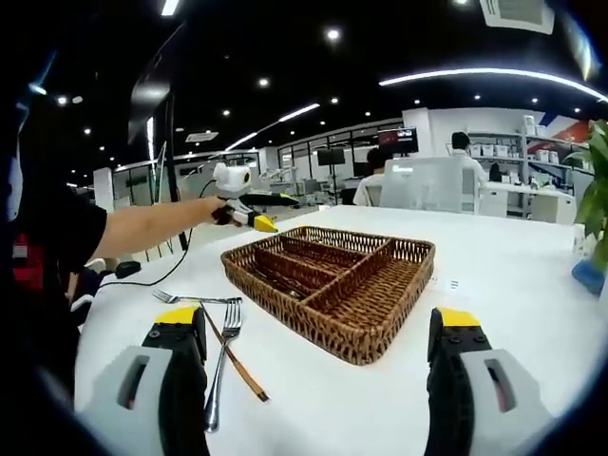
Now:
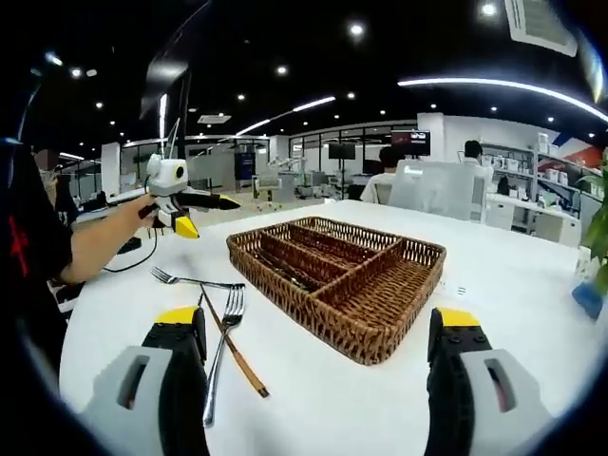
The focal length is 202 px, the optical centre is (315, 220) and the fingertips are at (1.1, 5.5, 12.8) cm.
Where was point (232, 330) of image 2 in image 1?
[231, 342]
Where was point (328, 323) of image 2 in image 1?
[319, 328]
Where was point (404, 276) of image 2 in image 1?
[395, 276]
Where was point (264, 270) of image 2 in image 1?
[257, 282]
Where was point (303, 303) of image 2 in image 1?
[295, 311]
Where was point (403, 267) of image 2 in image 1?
[394, 267]
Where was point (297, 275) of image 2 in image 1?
[291, 285]
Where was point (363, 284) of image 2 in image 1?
[354, 288]
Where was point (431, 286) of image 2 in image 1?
[421, 283]
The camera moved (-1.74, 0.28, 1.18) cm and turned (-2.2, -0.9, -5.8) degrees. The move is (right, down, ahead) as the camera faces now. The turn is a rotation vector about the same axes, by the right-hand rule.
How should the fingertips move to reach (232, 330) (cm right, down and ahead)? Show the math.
Same point in image 1: (231, 342)
Lens distortion: too large to triangulate
Estimated depth ≈ 20.3 cm
Right of the camera ≈ -10.1 cm
Down from the camera ≈ 13.4 cm
From the fingertips = (right, down, depth) - fingertips = (-10.1, 13.4, 20.3) - (1.1, 5.5, 12.8) = (-11.2, 7.9, 7.5) cm
If I closed now, would that point be between the fingertips? no
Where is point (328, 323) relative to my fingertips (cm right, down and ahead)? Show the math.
Same point in image 1: (319, 328)
Lens distortion: too large to triangulate
Estimated depth ≈ 18.4 cm
Right of the camera ≈ 1.3 cm
Down from the camera ≈ 10.3 cm
From the fingertips = (right, down, depth) - fingertips = (1.3, 10.3, 18.4) - (1.1, 5.5, 12.8) = (0.2, 4.8, 5.6) cm
If I closed now, would that point be between the fingertips? no
